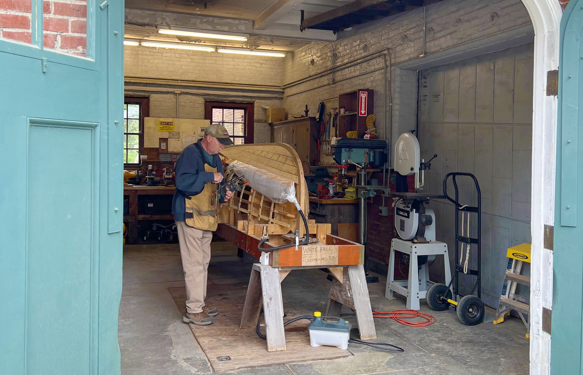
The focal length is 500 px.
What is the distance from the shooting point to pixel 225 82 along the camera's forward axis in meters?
11.1

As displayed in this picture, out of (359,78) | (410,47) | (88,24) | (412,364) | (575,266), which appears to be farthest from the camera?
(359,78)

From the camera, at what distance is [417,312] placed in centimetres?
509

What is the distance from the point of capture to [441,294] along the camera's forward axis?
16.9 ft

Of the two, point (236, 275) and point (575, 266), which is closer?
point (575, 266)

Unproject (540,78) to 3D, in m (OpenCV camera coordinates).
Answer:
(1.44, -0.63, 2.88)

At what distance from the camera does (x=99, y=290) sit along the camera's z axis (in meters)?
2.18

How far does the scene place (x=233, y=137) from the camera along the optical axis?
11430 millimetres

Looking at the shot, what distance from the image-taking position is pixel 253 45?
9805 millimetres

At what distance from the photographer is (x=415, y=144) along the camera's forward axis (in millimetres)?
5562

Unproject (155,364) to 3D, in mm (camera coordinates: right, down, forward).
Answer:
(-985, 1285, 3619)

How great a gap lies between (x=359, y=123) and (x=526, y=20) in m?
2.96

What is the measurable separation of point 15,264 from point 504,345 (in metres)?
3.78

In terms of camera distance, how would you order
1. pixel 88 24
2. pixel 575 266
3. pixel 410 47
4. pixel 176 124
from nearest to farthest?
pixel 88 24 → pixel 575 266 → pixel 410 47 → pixel 176 124

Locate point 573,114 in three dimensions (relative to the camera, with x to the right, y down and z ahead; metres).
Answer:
(1.54, -0.40, 2.73)

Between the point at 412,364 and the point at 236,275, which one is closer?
the point at 412,364

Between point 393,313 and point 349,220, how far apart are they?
2.10 metres

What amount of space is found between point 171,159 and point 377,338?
6609 millimetres

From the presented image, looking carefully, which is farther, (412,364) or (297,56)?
(297,56)

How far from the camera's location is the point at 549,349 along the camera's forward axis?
2.86 metres

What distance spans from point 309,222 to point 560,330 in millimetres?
2400

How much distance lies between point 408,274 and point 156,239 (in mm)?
4856

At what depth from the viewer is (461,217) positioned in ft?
18.9
